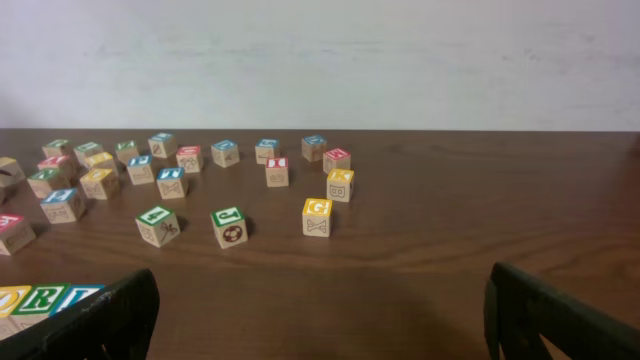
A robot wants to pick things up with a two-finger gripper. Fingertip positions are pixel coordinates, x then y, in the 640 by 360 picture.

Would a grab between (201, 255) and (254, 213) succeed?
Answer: Yes

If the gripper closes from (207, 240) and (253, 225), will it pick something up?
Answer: Yes

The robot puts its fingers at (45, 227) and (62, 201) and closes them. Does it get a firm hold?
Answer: Yes

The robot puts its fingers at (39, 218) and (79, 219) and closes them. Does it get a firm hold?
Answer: Yes

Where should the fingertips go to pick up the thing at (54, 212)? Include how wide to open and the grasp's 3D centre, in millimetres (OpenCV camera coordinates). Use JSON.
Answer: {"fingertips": [[43, 214], [90, 209]], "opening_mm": 53, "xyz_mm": [-307, 41, 394]}

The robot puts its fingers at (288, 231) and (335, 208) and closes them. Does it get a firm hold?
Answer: Yes

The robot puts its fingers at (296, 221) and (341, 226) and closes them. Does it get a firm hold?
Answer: Yes

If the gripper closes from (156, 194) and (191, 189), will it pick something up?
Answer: Yes

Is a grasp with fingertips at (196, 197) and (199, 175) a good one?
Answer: No

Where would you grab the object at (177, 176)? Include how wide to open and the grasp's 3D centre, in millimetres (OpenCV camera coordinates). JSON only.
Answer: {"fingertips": [[154, 190], [195, 187]], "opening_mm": 53, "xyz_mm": [-190, 14, 435]}

